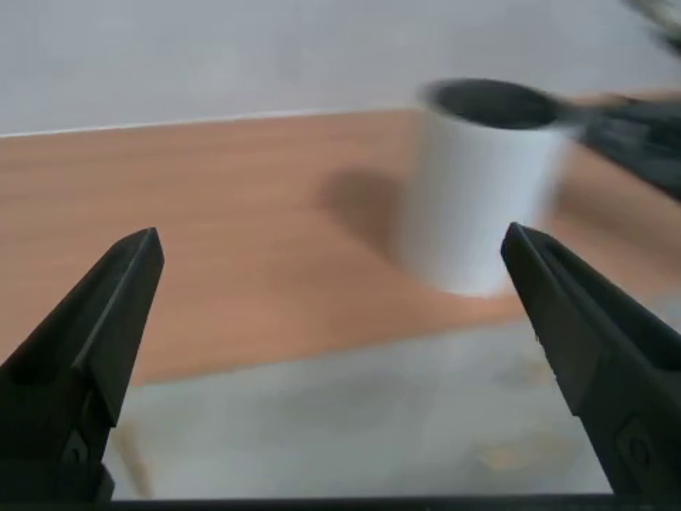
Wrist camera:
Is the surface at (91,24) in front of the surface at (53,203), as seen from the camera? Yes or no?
No

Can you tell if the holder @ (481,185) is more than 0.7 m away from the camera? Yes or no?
No

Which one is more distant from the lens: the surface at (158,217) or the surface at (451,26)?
The surface at (451,26)

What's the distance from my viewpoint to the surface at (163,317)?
~0.481 m

